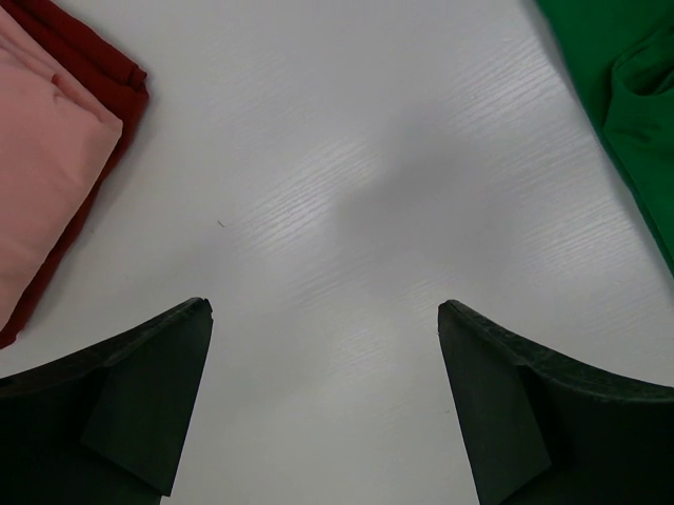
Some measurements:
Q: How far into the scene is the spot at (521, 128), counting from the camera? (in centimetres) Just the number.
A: 27.3
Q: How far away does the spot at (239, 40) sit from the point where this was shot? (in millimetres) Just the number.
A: 280
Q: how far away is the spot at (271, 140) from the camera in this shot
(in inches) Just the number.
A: 11.5
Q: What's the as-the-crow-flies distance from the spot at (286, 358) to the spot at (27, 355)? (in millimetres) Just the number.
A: 234
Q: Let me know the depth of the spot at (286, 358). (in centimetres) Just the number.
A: 33.1
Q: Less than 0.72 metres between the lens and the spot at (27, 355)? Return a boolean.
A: true
